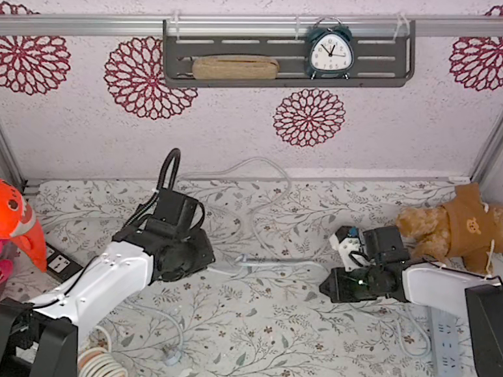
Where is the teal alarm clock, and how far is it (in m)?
(325, 58), 0.917 m
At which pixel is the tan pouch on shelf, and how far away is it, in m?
(205, 67), 0.896 m
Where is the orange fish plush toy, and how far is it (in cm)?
(1, 211), 90.6 cm
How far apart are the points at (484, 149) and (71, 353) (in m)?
1.118
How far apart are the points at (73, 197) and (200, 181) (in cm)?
32.0
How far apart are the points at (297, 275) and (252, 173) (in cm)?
33.7
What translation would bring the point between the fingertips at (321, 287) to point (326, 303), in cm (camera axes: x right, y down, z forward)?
1.3, 3.4, 1.0
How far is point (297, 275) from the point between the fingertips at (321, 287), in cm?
7.0
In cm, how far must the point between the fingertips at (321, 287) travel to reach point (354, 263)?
11.3
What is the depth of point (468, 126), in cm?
116.4
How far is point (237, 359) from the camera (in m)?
0.940
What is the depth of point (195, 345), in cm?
95.3
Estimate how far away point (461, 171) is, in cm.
127.0
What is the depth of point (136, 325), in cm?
98.8
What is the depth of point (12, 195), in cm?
92.8
